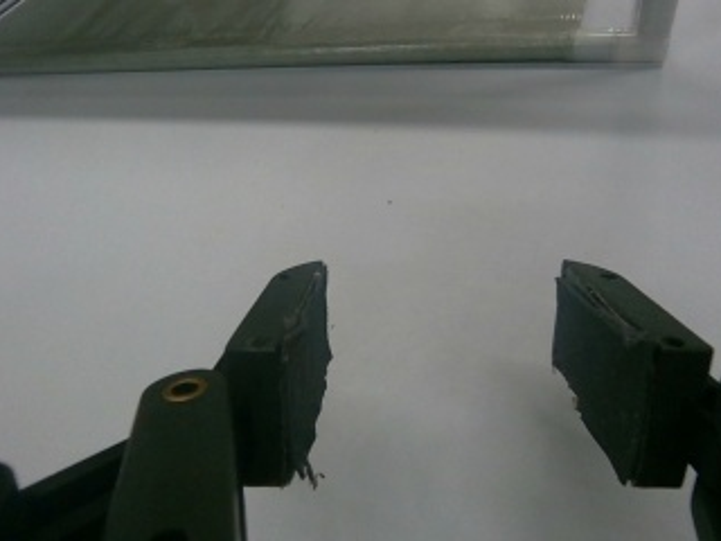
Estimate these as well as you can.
**Question:** What's the camera depth reading for the surface at column 219, row 204? Answer in cm.
**Answer:** 19.7

**Question:** What's the camera depth reading for the surface at column 490, row 226? Answer in cm.
**Answer:** 15.4

**Question:** What's the camera depth reading for the surface at column 440, row 393? Answer in cm.
**Answer:** 12.8

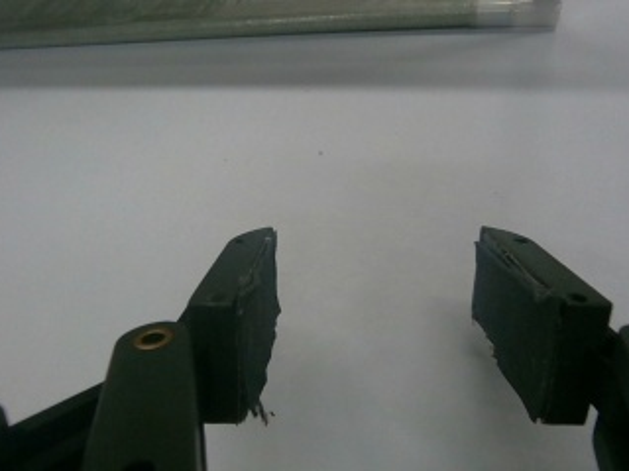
**Question:** What's the camera depth reading for the surface at column 470, row 405? Answer in cm.
**Answer:** 10.7

**Question:** What's the camera depth reading for the surface at column 183, row 324? Answer in cm.
**Answer:** 7.0

**Question:** What's the camera depth reading for the surface at column 32, row 69? Answer in cm.
**Answer:** 27.6

